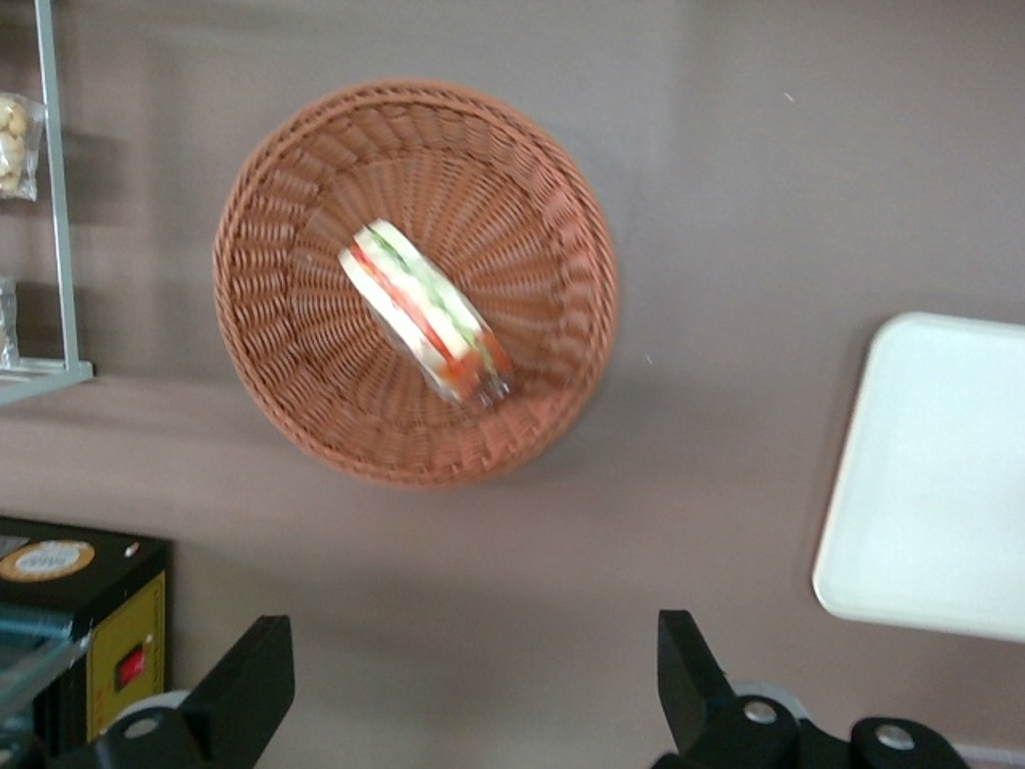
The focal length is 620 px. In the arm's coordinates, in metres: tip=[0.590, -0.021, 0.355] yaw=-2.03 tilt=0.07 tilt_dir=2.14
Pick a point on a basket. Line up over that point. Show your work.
Basket: at (274, 241)
Going straight down, the gripper lands at: (515, 360)
Offset right in the picture ~ -0.184 m
Offset up in the picture ~ 0.097 m
Picture right, in the arm's axes = (cos(yaw), sin(yaw)) = (cos(-2.03), sin(-2.03)) = (-0.443, -0.896)
Picture up, in the arm's axes = (-sin(yaw), cos(yaw)) = (0.896, -0.443)
Move = offset right * picture right + offset up * picture up = -0.184 * (-0.443, -0.896) + 0.097 * (0.896, -0.443) = (0.168, 0.122) m
Goal = tip + move = (0.590, -0.021) + (0.168, 0.122) = (0.758, 0.101) m
Length of the move = sqrt(0.168**2 + 0.122**2) = 0.208 m
Lined up already (within 0.02 m)? 0.208 >= 0.02, so no
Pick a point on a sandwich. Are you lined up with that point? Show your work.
Sandwich: at (423, 314)
Going straight down, the gripper lands at: (515, 360)
Offset right in the picture ~ -0.057 m
Offset up in the picture ~ 0.046 m
Picture right, in the arm's axes = (cos(yaw), sin(yaw)) = (cos(-2.03), sin(-2.03)) = (-0.443, -0.896)
Picture up, in the arm's axes = (-sin(yaw), cos(yaw)) = (0.896, -0.443)
Move = offset right * picture right + offset up * picture up = -0.057 * (-0.443, -0.896) + 0.046 * (0.896, -0.443) = (0.066, 0.031) m
Goal = tip + move = (0.590, -0.021) + (0.066, 0.031) = (0.656, 0.010) m
Length of the move = sqrt(0.066**2 + 0.031**2) = 0.073 m
Lined up (within 0.02 m)? 0.073 >= 0.02, so no
